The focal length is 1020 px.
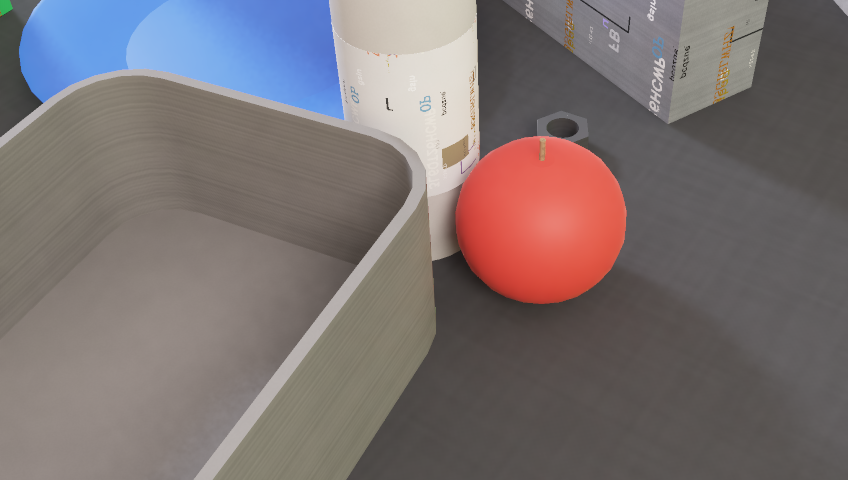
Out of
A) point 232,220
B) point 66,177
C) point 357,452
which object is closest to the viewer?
point 357,452

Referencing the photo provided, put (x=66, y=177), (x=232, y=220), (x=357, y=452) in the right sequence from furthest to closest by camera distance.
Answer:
1. (x=232, y=220)
2. (x=66, y=177)
3. (x=357, y=452)

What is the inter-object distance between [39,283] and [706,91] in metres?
0.35

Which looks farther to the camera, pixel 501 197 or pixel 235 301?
pixel 235 301

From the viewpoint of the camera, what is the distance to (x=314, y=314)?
454 mm

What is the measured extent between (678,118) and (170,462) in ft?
1.04

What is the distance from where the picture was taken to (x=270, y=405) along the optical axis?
0.32 meters

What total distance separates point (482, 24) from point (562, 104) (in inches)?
3.75

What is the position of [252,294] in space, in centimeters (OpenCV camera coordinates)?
(-7.8, 2.5, 46.6)

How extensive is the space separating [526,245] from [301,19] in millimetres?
288

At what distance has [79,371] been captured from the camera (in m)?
0.44

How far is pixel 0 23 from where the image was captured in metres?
0.66

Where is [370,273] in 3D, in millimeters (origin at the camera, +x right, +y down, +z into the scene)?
(-19, 12, 360)

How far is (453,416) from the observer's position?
41.4cm

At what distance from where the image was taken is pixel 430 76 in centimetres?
40.9

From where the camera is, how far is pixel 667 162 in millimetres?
522

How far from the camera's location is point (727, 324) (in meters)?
0.44

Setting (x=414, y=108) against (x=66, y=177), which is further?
(x=66, y=177)

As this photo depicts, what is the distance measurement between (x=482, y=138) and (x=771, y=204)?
0.15 meters

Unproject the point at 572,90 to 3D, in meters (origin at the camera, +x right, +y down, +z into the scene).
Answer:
(0.083, -0.084, 0.572)

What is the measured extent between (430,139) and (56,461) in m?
0.20

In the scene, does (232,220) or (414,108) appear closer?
(414,108)

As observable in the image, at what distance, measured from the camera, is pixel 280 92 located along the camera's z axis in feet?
1.90
